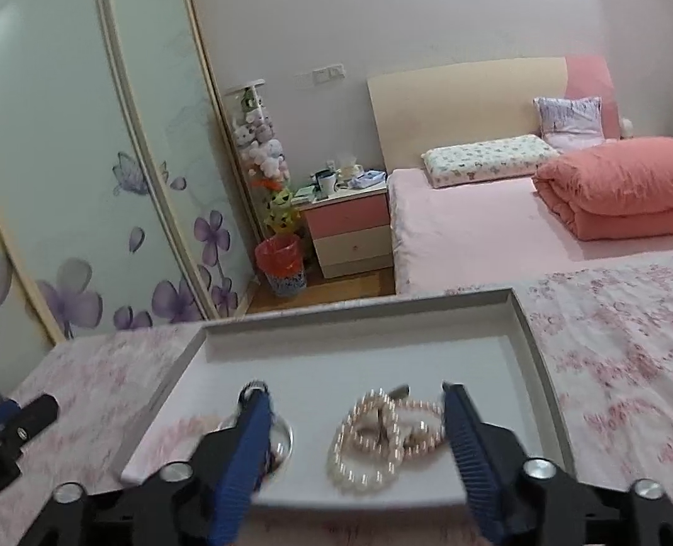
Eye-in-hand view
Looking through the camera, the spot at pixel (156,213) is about 1519 mm away.
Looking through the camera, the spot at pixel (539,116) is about 1848 mm away.
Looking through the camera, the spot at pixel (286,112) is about 2155 mm away.
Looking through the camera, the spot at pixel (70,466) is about 294 mm away.
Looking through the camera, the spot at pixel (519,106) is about 1881 mm away.
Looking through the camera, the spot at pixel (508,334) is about 321 mm away.
